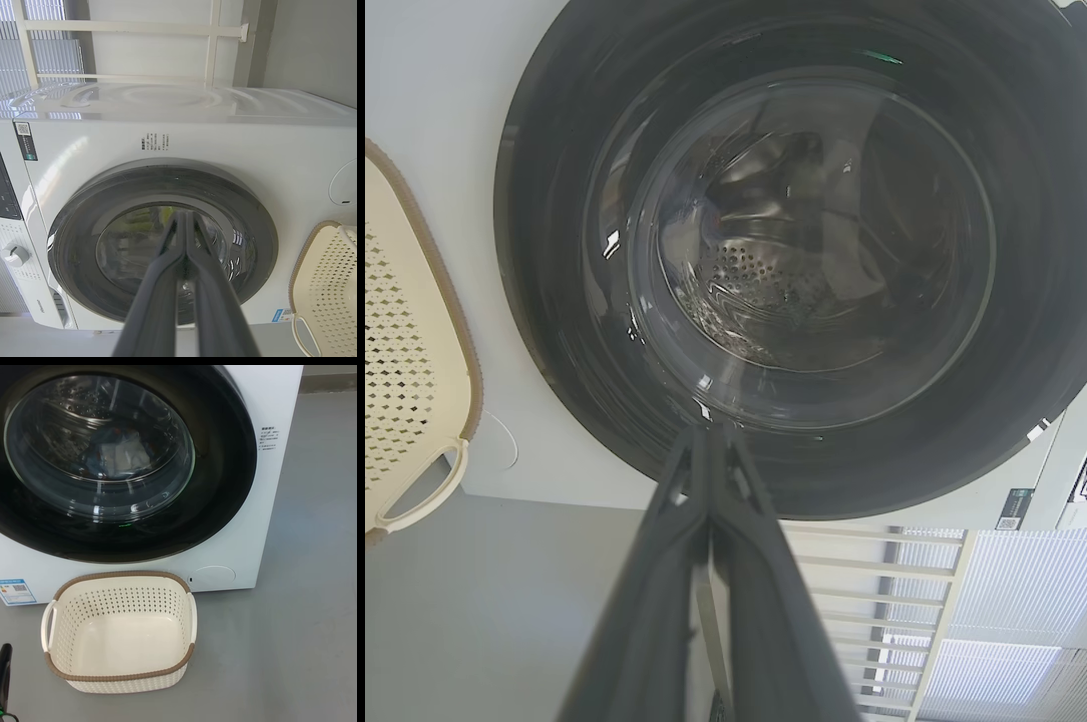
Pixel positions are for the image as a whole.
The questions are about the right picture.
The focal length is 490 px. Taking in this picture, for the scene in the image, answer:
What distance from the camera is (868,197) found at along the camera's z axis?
0.36 meters

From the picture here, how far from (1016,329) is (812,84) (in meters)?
0.23

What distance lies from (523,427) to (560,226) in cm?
25.6

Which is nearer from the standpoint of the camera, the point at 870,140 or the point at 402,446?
the point at 870,140

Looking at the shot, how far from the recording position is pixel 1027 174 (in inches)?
11.72

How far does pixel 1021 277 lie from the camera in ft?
1.10

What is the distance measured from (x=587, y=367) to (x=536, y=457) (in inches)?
7.68

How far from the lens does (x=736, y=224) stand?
1.296 feet

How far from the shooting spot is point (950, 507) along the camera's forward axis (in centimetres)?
49.6

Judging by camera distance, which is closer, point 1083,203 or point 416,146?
point 1083,203

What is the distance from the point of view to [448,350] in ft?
1.51

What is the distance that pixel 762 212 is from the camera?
1.271 feet

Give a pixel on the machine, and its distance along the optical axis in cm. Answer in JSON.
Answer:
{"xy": [550, 241], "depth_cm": 35.8}

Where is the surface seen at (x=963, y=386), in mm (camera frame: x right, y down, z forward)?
(191, 21, 393)

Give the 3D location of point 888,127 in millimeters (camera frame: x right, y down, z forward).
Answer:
(112, -161, 330)

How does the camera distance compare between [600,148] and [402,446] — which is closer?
[600,148]

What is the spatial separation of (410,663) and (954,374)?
2.107 feet

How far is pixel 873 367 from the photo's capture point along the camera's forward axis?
425 mm
